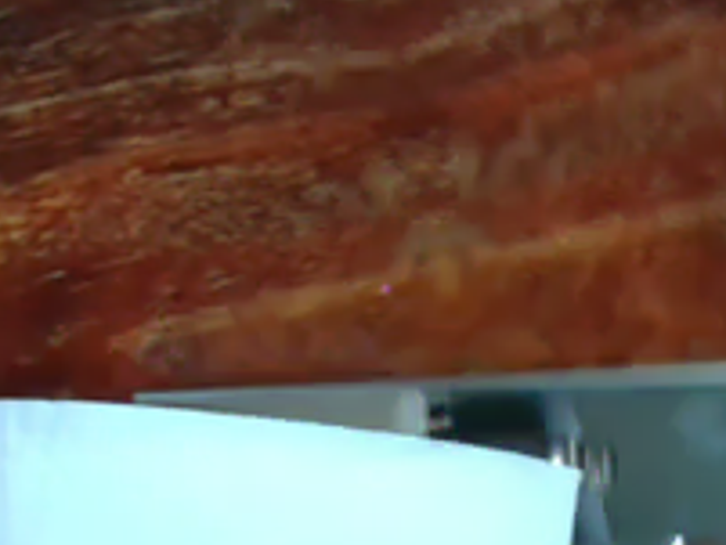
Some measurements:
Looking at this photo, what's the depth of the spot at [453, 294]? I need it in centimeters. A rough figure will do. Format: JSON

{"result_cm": 45}

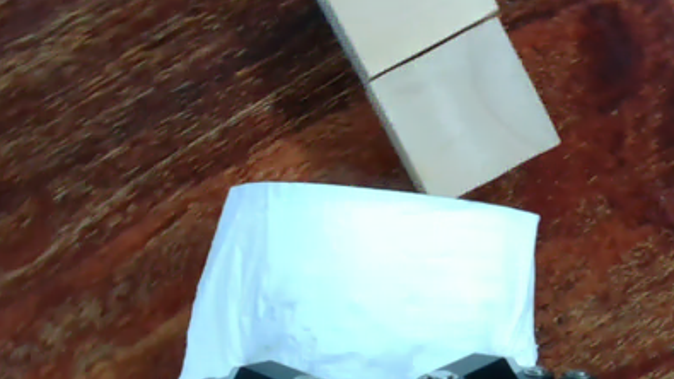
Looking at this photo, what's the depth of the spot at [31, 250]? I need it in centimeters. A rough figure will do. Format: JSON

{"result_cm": 37}

